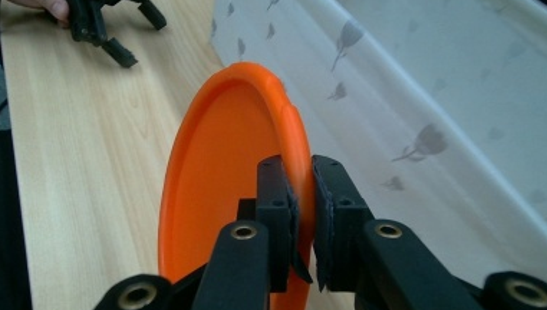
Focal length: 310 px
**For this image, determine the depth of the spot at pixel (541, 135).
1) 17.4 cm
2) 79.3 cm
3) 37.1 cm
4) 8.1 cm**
3)

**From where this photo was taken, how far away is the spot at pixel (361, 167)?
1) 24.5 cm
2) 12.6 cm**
1)

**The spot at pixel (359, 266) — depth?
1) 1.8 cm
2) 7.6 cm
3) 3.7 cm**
2)

